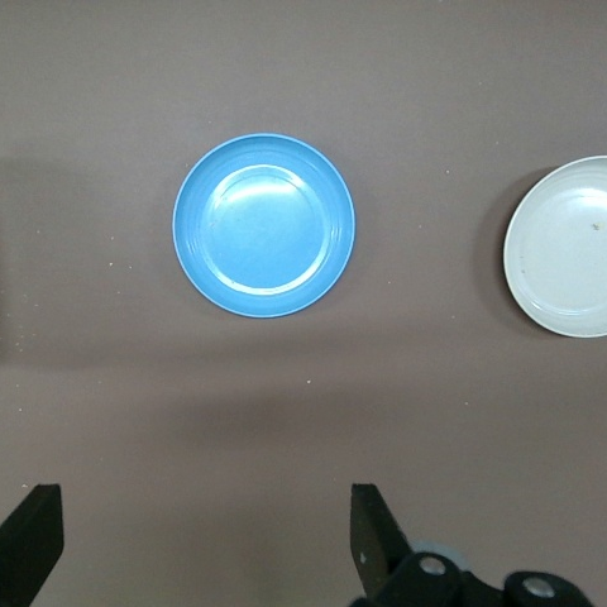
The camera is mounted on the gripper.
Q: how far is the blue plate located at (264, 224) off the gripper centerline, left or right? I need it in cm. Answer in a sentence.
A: The horizontal offset in the image from the tool tip to the blue plate located at (264, 224) is 3.8 cm right.
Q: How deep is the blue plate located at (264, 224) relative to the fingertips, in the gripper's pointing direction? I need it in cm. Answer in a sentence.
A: The approach-axis offset between the TCP and the blue plate located at (264, 224) is 39.7 cm.
